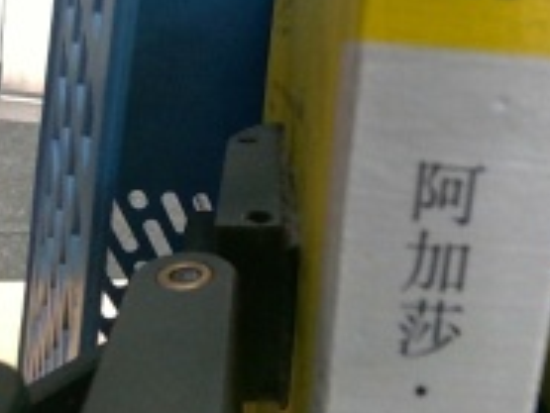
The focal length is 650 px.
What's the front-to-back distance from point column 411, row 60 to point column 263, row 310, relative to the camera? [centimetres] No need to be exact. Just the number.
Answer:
3
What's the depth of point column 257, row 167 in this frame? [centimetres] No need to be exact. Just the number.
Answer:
10
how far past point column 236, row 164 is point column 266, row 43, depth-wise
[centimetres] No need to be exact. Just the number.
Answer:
9
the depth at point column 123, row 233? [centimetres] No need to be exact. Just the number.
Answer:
22
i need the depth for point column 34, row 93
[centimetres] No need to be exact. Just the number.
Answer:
161
